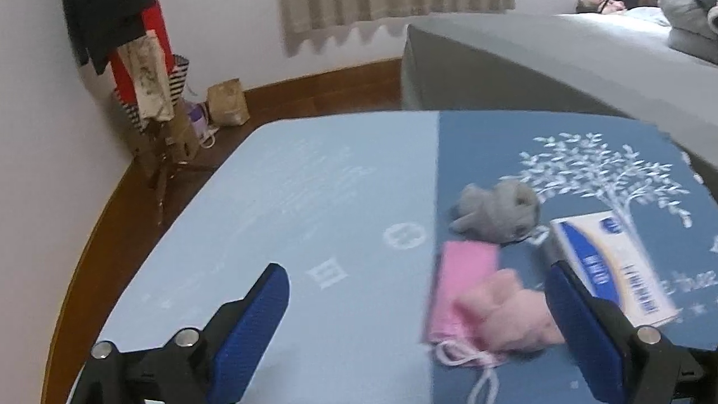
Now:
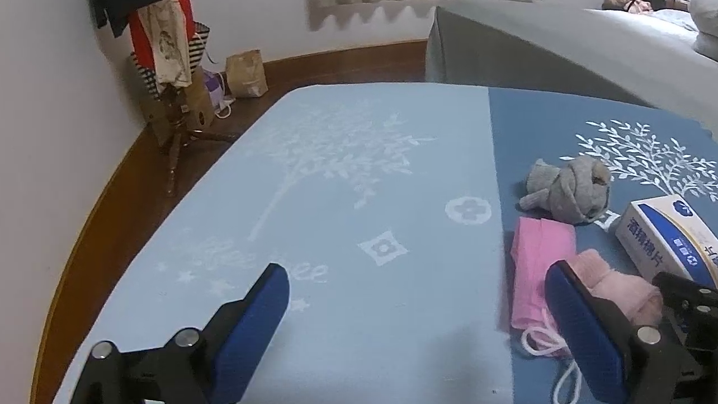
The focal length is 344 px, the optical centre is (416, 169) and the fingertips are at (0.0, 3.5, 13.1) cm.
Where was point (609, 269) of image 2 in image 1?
[518, 287]
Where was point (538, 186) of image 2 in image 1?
[468, 210]
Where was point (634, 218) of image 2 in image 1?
[554, 237]
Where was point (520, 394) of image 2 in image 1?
[438, 400]
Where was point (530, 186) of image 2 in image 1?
[461, 210]
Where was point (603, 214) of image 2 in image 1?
[536, 230]
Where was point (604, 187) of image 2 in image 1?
[530, 206]
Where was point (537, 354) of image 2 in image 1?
[453, 364]
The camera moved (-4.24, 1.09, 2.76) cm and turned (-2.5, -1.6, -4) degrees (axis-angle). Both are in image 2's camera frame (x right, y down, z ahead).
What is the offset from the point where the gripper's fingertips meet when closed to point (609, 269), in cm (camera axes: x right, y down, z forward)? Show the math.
In image 1: (518, 287)
Lens distortion: too large to triangulate
Estimated depth: about 15.6 cm
Right of the camera: about 10.2 cm
Down from the camera: about 5.2 cm
Offset = (right, down, depth) - fingertips = (10.2, 5.2, 15.6) - (0.0, 3.5, 13.1) = (10.2, 1.7, 2.5) cm
Between the fingers? no
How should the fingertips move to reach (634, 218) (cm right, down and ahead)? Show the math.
In image 1: (554, 237)
Lens distortion: too large to triangulate
Estimated depth: about 19.2 cm
Right of the camera: about 14.4 cm
Down from the camera: about 3.2 cm
Offset = (right, down, depth) - fingertips = (14.4, 3.2, 19.2) - (0.0, 3.5, 13.1) = (14.4, -0.3, 6.1) cm
Between the fingers? no
